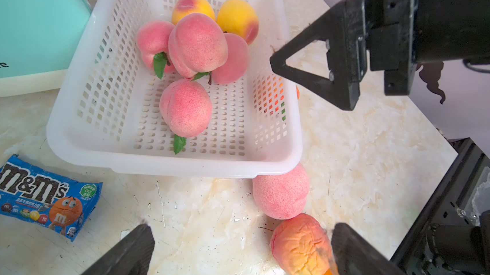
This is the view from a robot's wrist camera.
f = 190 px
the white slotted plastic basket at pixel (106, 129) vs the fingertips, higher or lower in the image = Higher.
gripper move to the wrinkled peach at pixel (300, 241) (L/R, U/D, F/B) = Right: 7.4 centimeters, down: 13.5 centimeters and forward: 8.8 centimeters.
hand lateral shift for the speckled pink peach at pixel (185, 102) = Left: 6.9 centimeters.
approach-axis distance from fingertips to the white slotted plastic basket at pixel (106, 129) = 15.1 centimeters.
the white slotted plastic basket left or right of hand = Left.
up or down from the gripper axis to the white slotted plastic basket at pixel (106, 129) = Down.
